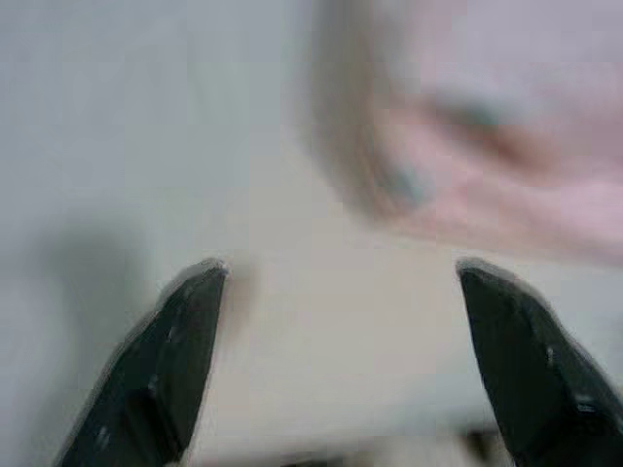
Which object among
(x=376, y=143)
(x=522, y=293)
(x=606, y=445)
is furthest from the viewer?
(x=376, y=143)

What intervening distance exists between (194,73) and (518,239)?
0.237 metres

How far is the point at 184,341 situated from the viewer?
7.8cm

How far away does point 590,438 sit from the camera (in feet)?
0.210

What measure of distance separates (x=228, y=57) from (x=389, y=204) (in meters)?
0.149

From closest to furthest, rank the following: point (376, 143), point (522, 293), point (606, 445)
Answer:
point (606, 445), point (522, 293), point (376, 143)

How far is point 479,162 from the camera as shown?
22.1 cm

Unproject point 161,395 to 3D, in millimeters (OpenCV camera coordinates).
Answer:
(-26, 28, 67)

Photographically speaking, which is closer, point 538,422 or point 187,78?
point 538,422

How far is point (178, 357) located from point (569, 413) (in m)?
0.070

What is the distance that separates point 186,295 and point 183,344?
11 mm

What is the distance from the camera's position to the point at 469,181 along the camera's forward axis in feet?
0.754

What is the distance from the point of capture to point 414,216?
0.795ft

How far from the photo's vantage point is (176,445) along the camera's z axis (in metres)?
0.074

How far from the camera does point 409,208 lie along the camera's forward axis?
24.2 cm

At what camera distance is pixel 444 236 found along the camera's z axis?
241 mm

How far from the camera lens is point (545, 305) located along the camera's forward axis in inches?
3.25

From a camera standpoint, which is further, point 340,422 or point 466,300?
point 340,422

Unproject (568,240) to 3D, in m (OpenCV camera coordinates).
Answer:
(0.157, 0.005, 0.241)

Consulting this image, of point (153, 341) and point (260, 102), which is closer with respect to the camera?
point (153, 341)

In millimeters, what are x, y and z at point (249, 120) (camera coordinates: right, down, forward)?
(-42, -74, 259)

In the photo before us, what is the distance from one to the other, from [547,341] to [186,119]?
0.247 metres
